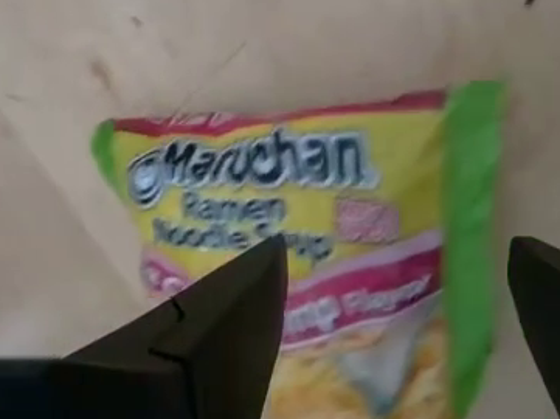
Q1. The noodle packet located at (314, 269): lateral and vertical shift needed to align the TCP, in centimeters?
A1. Left 2.0 cm; down 1.7 cm.

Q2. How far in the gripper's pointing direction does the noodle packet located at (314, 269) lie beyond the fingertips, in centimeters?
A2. Approximately 2.3 cm.

